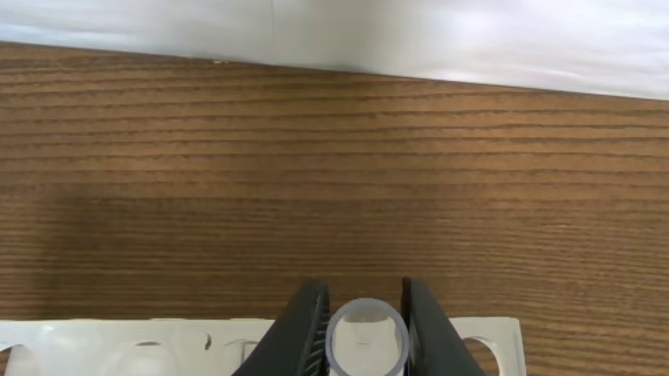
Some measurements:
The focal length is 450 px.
pixel of the white perforated plastic rack: x=106, y=364
